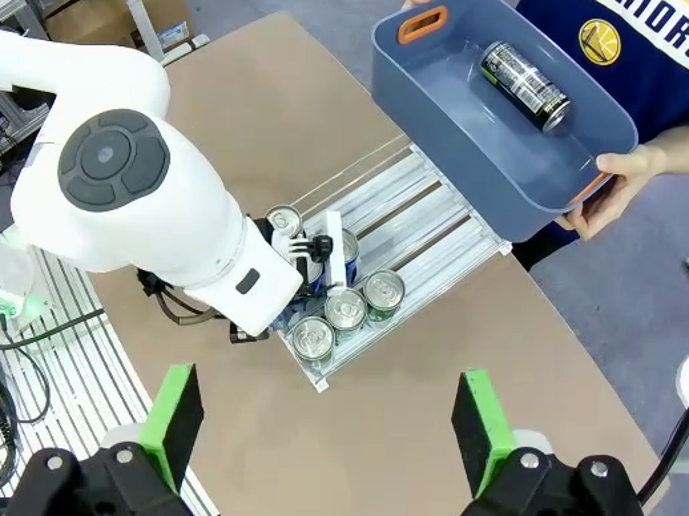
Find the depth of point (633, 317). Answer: 1.68 m
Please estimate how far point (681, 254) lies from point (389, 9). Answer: 1.77 m
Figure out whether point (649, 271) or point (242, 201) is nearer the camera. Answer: point (242, 201)
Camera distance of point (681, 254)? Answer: 1.77 m
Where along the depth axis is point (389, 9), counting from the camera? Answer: 2.09 m
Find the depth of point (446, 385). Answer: 0.68 m
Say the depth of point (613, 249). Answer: 1.77 m
